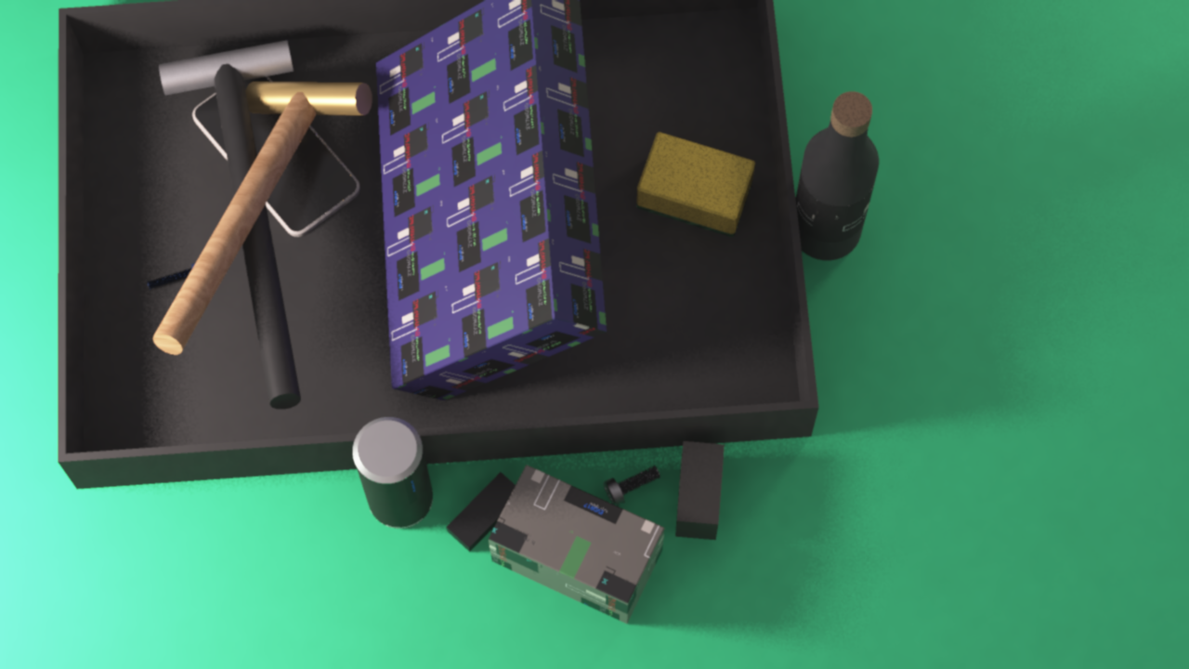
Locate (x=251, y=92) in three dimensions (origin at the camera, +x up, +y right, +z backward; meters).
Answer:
(0.205, -0.290, -2.066)

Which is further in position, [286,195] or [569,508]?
[286,195]

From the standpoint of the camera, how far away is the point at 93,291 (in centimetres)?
204.1

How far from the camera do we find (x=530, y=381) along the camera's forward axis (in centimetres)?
201.3

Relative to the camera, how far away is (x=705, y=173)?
2033mm

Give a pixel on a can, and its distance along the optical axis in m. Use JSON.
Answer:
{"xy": [393, 472], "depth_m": 1.849}

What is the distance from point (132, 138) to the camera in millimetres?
2090

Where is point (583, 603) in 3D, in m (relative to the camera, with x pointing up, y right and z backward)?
(-0.215, -0.009, -1.948)

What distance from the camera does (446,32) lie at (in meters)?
2.01

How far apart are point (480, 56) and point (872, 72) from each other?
1.187 ft

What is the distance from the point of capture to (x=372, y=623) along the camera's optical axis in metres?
1.95

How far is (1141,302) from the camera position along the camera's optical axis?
203.8cm

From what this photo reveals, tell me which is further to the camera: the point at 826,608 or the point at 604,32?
the point at 604,32

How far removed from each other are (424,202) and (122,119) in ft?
0.98

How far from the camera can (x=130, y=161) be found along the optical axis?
2.08 m

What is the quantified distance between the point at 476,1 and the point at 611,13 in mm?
122

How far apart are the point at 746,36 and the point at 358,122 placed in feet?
1.13
